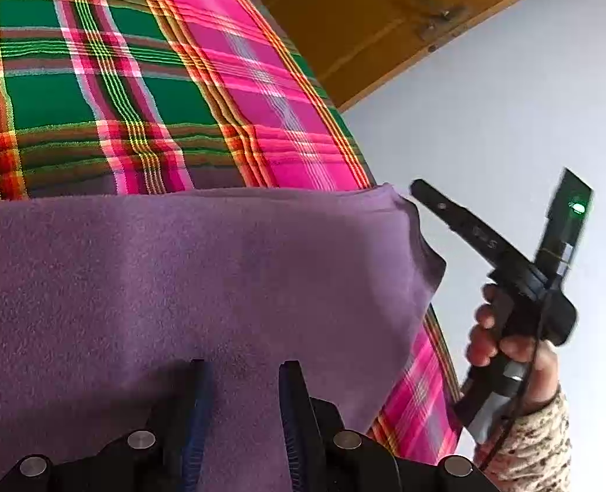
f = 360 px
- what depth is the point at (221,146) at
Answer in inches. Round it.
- 8 inches
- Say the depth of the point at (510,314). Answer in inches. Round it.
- 9 inches
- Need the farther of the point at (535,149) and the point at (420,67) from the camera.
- the point at (420,67)
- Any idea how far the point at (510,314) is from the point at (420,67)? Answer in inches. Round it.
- 46 inches
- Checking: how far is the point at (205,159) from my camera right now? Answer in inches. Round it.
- 7 inches
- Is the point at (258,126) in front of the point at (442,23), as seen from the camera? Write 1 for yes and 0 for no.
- 1
